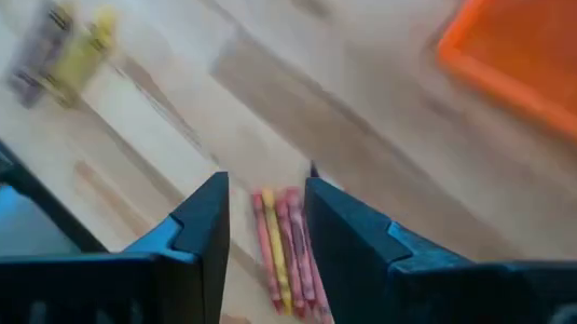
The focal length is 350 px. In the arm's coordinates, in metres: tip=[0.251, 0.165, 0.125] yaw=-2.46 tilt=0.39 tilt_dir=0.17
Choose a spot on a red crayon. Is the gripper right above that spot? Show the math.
Red crayon: at (263, 237)
Going straight down, the gripper lands at: (327, 124)
Gap right in the image ≈ -0.041 m
Gap up in the image ≈ -0.084 m
Image right, in the arm's axes = (cos(yaw), sin(yaw)) = (cos(-2.46), sin(-2.46)) = (-0.777, -0.630)
Image up, in the arm's axes = (-sin(yaw), cos(yaw)) = (0.630, -0.777)
Move = gap right · image right + gap up · image up = -0.041 · (-0.777, -0.630) + (-0.084) · (0.630, -0.777) = (-0.021, 0.091) m
Goal = tip + move = (0.251, 0.165) + (-0.021, 0.091) = (0.230, 0.256) m
Length of the move = √((-0.021)² + 0.091²) = 0.093 m
Lined up (within 0.02 m)? 0.093 ≥ 0.02, so no
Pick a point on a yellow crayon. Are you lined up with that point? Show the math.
Yellow crayon: at (269, 196)
Going straight down, the gripper lands at: (327, 124)
Gap right in the image ≈ -0.038 m
Gap up in the image ≈ -0.054 m
Image right, in the arm's axes = (cos(yaw), sin(yaw)) = (cos(-2.46), sin(-2.46)) = (-0.777, -0.630)
Image up, in the arm's axes = (-sin(yaw), cos(yaw)) = (0.630, -0.777)
Move = gap right · image right + gap up · image up = -0.038 · (-0.777, -0.630) + (-0.054) · (0.630, -0.777) = (-0.004, 0.066) m
Goal = tip + move = (0.251, 0.165) + (-0.004, 0.066) = (0.247, 0.231) m
Length of the move = √((-0.004)² + 0.066²) = 0.066 m
Lined up (within 0.02 m)? 0.066 ≥ 0.02, so no
